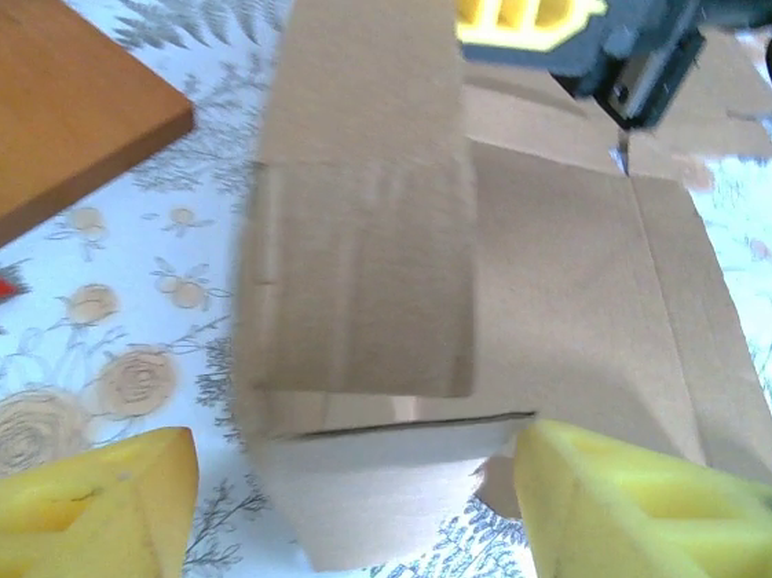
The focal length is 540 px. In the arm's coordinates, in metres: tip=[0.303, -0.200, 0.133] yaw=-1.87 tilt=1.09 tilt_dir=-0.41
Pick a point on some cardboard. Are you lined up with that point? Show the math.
Cardboard: at (581, 284)
Going straight down, the gripper lands at: (286, 545)
Gap right in the image ~ 0.149 m
Gap up in the image ~ 0.127 m
Image right, in the arm's axes = (cos(yaw), sin(yaw)) = (cos(-1.87), sin(-1.87)) = (-0.295, -0.956)
Image up, in the arm's axes = (-sin(yaw), cos(yaw)) = (0.956, -0.295)
Move = gap right * image right + gap up * image up = 0.149 * (-0.295, -0.956) + 0.127 * (0.956, -0.295) = (0.077, -0.180) m
Target = tip + move = (0.303, -0.200) + (0.077, -0.180) = (0.380, -0.380) m
Distance to move = sqrt(0.077**2 + (-0.180)**2) = 0.196 m
Lined up (within 0.02 m)? 0.196 >= 0.02, so no
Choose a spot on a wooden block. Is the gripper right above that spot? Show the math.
Wooden block: at (15, 128)
Going straight down, the gripper lands at: (286, 545)
Gap right in the image ~ -0.135 m
Gap up in the image ~ 0.159 m
Image right, in the arm's axes = (cos(yaw), sin(yaw)) = (cos(-1.87), sin(-1.87)) = (-0.295, -0.956)
Image up, in the arm's axes = (-sin(yaw), cos(yaw)) = (0.956, -0.295)
Move = gap right * image right + gap up * image up = -0.135 * (-0.295, -0.956) + 0.159 * (0.956, -0.295) = (0.192, 0.082) m
Target = tip + move = (0.303, -0.200) + (0.192, 0.082) = (0.495, -0.118) m
Distance to move = sqrt(0.192**2 + 0.082**2) = 0.209 m
Lined up (within 0.02 m)? 0.209 >= 0.02, so no
